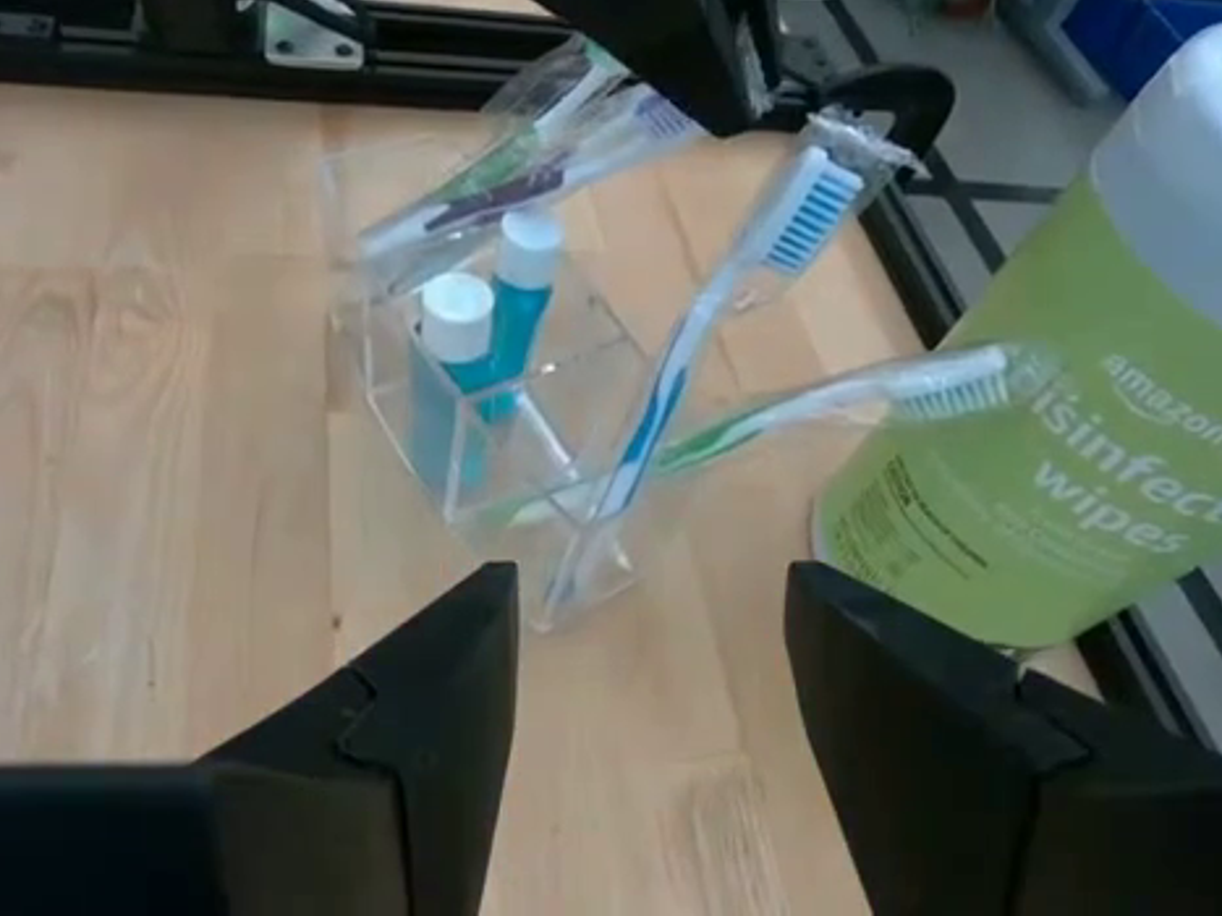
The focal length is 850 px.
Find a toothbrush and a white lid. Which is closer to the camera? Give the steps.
Toothbrush: pixel (802, 213), depth: about 19.2 cm
White lid: pixel (456, 299), depth: about 26.8 cm
Compare the depths: 19.2 < 26.8
Closer to the camera: toothbrush
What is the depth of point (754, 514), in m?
0.36
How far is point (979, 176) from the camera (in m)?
2.19
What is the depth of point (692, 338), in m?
0.22
